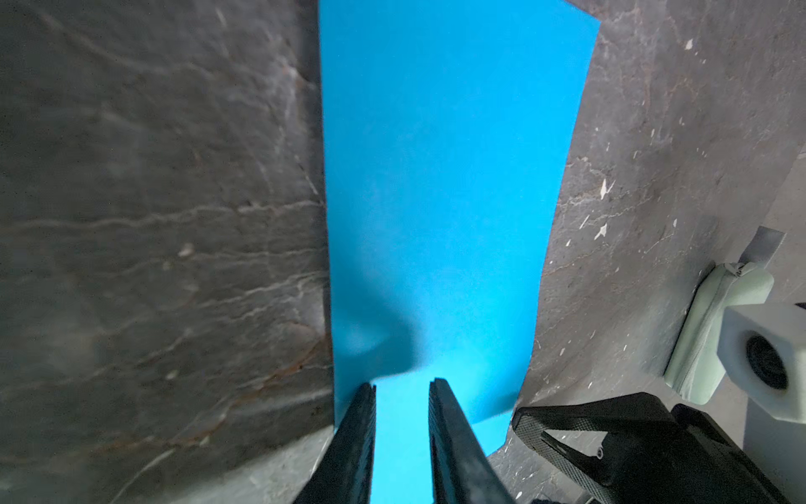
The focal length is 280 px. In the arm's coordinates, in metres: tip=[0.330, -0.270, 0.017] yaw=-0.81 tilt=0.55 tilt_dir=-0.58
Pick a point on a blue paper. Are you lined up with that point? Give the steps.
Blue paper: pixel (454, 81)
Spot straight below the gripper: (392, 390)
Error right in the picture ≈ 0.018 m
Error up in the picture ≈ 0.092 m
Picture right, in the arm's axes = (cos(yaw), sin(yaw)) = (cos(-0.81), sin(-0.81)) = (0.689, -0.724)
Picture up, in the arm's axes = (-sin(yaw), cos(yaw)) = (0.724, 0.689)
Move = error right × picture right + error up × picture up = 0.018 × (0.689, -0.724) + 0.092 × (0.724, 0.689) = (0.079, 0.050) m
Target = tip + move = (0.330, -0.270) + (0.079, 0.050) = (0.409, -0.220) m
Distance to move = √(0.079² + 0.050²) = 0.093 m
Lined up (within 0.02 m)? 0.093 ≥ 0.02, so no
